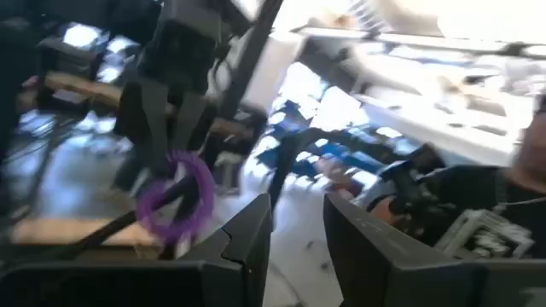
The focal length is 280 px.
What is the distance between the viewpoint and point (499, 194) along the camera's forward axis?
2.116 feet

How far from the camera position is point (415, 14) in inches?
122.16

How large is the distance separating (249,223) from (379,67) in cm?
479.6

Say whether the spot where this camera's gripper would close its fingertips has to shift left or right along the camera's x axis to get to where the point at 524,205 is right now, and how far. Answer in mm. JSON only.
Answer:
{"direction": "right", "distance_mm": 552}

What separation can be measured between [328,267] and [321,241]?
1.944 ft

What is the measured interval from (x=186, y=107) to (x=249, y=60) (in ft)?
1.283

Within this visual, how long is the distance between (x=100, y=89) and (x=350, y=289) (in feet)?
0.759

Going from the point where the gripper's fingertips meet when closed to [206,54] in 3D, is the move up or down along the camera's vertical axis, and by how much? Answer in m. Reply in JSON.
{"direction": "up", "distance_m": 0.108}

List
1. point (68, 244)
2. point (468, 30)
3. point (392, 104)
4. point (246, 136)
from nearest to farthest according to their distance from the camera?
point (246, 136)
point (68, 244)
point (468, 30)
point (392, 104)

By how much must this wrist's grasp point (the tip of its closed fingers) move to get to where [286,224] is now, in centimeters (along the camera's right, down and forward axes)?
(14.5, 90.6, 362.5)

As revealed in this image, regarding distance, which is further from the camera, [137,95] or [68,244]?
[68,244]

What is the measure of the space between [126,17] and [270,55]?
4346 millimetres

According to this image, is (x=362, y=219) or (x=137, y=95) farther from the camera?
(x=137, y=95)

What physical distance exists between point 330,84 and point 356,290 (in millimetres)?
4867

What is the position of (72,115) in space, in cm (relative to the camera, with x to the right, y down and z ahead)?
(-16.5, -3.3, 22.3)

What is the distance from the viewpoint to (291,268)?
8.995ft

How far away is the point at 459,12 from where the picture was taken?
2.776 m

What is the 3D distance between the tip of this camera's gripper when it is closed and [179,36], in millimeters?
188

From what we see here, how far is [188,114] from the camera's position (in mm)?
229

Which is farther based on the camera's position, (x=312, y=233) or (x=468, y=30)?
(x=312, y=233)

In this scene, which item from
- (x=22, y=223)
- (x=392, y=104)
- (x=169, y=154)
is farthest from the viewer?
(x=392, y=104)

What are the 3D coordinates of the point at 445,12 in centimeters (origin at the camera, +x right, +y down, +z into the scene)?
(179.7, -151.2, 286.9)

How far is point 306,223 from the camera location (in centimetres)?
407.6

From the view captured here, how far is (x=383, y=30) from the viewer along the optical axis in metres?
3.444

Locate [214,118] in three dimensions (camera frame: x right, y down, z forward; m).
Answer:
(-0.054, -0.034, 0.248)

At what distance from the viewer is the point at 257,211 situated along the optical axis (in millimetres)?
87

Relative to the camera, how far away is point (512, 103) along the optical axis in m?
3.527
